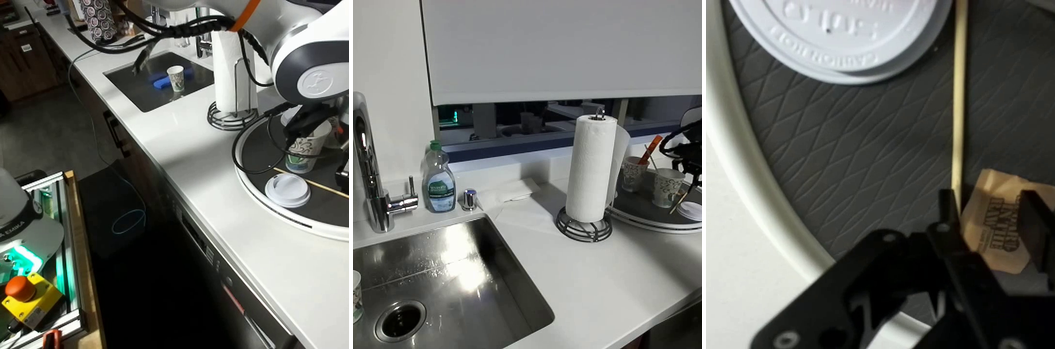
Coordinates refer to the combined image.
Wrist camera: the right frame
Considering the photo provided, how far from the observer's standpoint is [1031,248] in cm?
14.4

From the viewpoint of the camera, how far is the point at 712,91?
0.16m

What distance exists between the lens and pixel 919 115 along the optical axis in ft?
0.56

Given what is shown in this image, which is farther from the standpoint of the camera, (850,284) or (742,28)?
(742,28)

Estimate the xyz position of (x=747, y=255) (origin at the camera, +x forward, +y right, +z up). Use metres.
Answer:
(0.227, -0.080, -0.049)

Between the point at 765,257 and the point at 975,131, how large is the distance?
148mm

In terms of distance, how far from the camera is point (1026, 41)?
6.11 inches

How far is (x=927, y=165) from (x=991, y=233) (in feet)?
0.18

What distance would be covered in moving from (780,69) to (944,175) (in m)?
0.09

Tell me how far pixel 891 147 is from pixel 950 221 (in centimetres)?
6.0

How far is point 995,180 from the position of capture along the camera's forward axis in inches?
7.15

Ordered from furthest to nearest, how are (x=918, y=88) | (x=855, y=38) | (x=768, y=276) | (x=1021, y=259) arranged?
(x=768, y=276) → (x=1021, y=259) → (x=918, y=88) → (x=855, y=38)

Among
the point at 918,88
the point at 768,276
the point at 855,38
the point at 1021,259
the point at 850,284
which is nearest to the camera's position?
the point at 850,284

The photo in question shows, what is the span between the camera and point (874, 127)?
0.17m

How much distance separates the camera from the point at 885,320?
116 mm

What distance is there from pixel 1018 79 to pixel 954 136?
40 mm

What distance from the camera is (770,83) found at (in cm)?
16.7

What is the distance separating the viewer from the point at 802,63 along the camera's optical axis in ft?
0.51

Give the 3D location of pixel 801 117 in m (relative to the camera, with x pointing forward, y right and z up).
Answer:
(0.173, -0.036, 0.027)

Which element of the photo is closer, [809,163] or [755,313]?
[809,163]

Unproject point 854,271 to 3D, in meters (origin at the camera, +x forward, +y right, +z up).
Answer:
(0.103, -0.007, -0.028)

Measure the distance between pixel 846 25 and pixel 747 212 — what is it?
0.13 m

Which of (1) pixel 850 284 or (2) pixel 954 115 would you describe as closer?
(1) pixel 850 284
